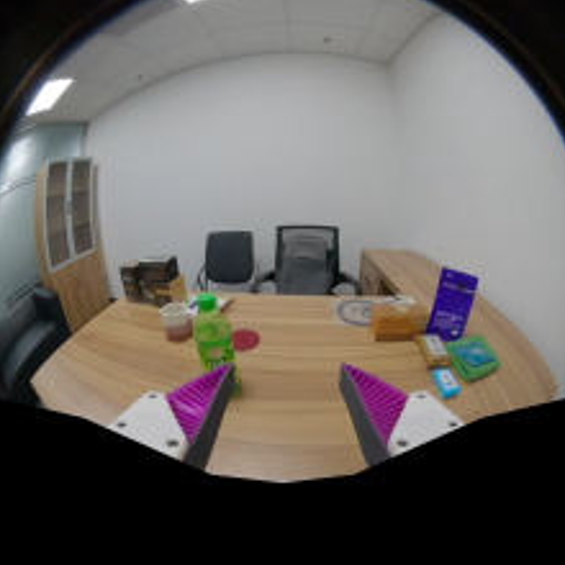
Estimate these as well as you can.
Prompt: Is the green bottle seen at <217, 330> at less than 60 cm from the camera?
Response: Yes

Prompt: What's the depth to the brown box seen at <399, 317>?
Response: 49.7 cm from the camera.

Prompt: Which of pixel <165, 121> and the pink white cup seen at <181, 317> is at the greater distance from the camera?
Response: Pixel <165, 121>, by depth.

Prompt: Judging from the image, how far is the upright purple card seen at <453, 304> from the pink white cup seen at <181, 317>?
Response: Roughly 71.3 cm in a straight line.

Prompt: What is the direct line distance between the brown box seen at <399, 317> and the green bottle seen at <217, 330>?
Response: 42.5 cm

